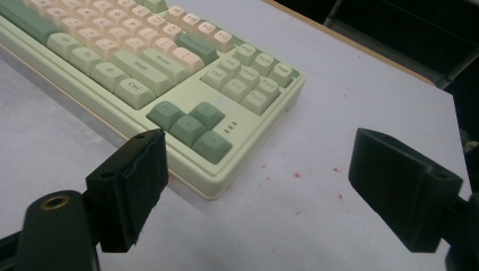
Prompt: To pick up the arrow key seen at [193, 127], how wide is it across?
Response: 0.7 in

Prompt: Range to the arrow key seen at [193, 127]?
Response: 6.1 in

